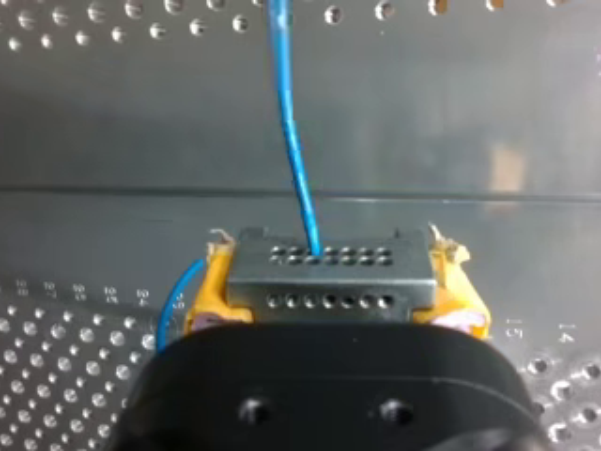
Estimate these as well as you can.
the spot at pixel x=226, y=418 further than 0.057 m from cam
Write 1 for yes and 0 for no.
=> 1
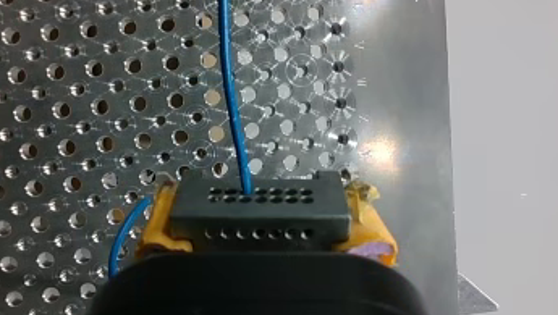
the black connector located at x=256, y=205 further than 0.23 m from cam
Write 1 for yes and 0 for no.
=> 0
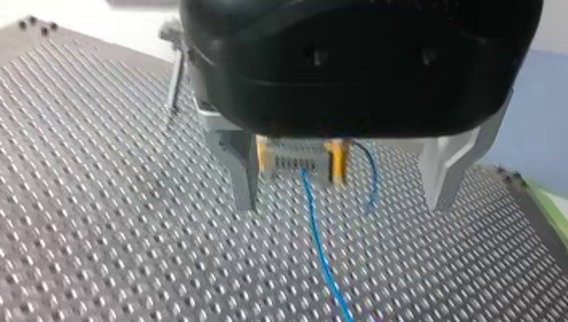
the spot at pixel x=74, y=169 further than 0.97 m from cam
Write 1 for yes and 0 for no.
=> 0
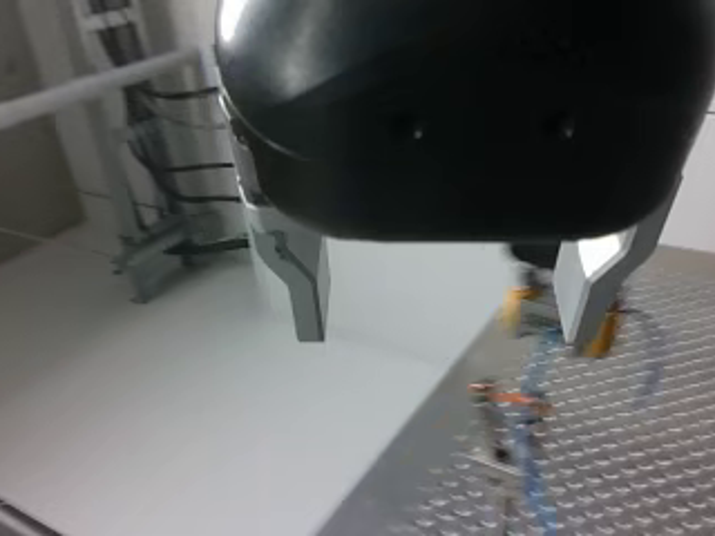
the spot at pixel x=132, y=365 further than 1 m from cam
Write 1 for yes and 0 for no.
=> 1
